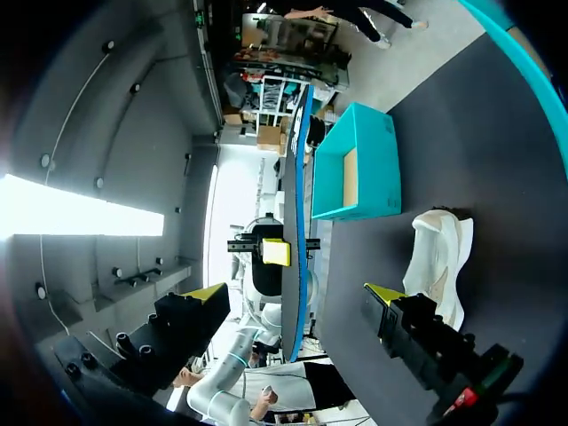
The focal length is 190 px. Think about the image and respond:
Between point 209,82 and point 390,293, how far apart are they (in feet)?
14.834

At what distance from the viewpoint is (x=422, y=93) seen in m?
0.309

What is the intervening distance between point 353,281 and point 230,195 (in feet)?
14.909

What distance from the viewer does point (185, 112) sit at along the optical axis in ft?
10.628

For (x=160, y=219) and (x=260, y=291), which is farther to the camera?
(x=160, y=219)

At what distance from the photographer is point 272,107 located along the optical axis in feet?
11.238

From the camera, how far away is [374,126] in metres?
0.429

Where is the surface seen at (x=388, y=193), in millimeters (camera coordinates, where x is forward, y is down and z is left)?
(418, -61, -226)

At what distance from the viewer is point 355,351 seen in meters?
0.520

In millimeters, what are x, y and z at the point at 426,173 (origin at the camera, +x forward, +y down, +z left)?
(340, -102, -295)

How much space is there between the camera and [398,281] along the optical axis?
0.403 metres

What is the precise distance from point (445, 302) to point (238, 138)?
213.73 inches

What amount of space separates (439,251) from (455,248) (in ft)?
0.208

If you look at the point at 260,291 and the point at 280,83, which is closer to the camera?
the point at 260,291

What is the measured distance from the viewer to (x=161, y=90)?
7.147ft

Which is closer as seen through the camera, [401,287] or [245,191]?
[401,287]

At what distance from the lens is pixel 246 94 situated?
9.349ft
